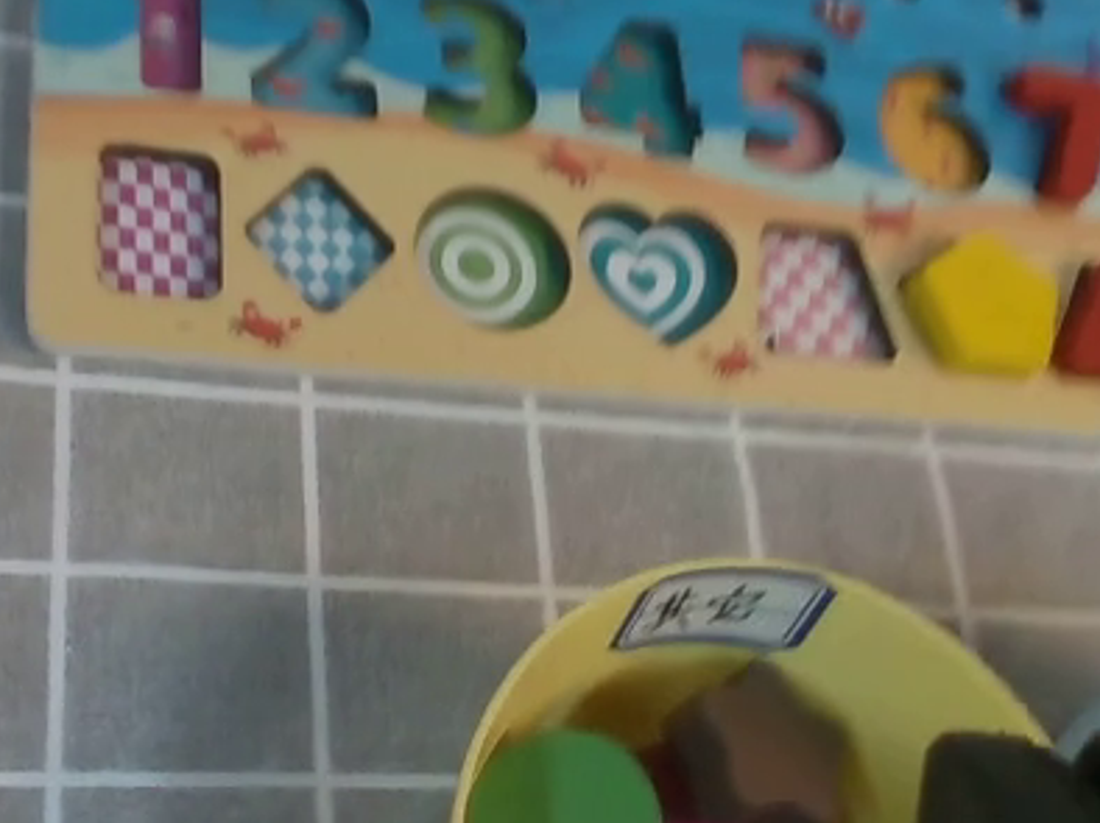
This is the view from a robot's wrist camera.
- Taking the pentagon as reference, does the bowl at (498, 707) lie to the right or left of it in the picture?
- Left
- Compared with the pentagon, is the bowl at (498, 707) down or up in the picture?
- Down
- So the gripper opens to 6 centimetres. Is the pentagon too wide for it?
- Nope
